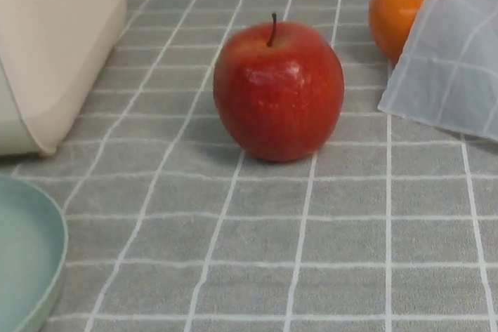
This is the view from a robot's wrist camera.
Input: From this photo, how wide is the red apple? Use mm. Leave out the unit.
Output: 81
